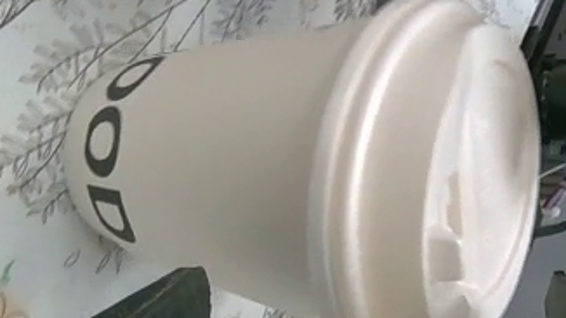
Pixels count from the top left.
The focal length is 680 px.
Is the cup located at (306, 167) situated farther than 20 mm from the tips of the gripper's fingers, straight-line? Yes.
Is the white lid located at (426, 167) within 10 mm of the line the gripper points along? No.
